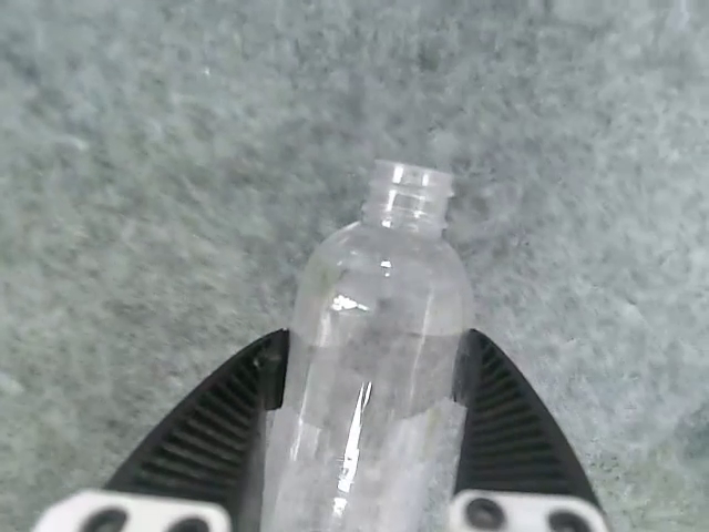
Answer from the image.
Depth estimate for pixel [390, 307], please.
(1) 5.2 inches (2) 2.8 inches
Answer:
(1) 5.2 inches
Can you tell how far pixel [253, 75] is from the camera?
(1) 5.0 inches (2) 3.6 inches (3) 7.1 inches (4) 2.5 inches
Answer:
(1) 5.0 inches
Could you estimate how far pixel [377, 215] is from the camera?
(1) 11.3 inches (2) 5.2 inches
Answer:
(2) 5.2 inches
Checking: how far is pixel [86, 408] from my camera right now?
(1) 36.9 inches (2) 10.5 inches (3) 19.6 inches (4) 5.6 inches
Answer:
(4) 5.6 inches
How far does the camera sit from pixel [413, 336]?
(1) 2.5 inches (2) 5.3 inches
Answer:
(2) 5.3 inches
How far is pixel [253, 75] away from pixel [390, 307]?
(1) 0.9 inches (2) 1.6 inches (3) 2.7 inches
Answer:
(3) 2.7 inches
Could you estimate how far pixel [278, 238] is from the camera?
(1) 26.3 inches (2) 9.2 inches (3) 15.6 inches (4) 5.4 inches
Answer:
(4) 5.4 inches
What's the distance from my viewpoint to pixel [324, 502]?
(1) 4.0 inches (2) 5.6 inches
Answer:
(2) 5.6 inches
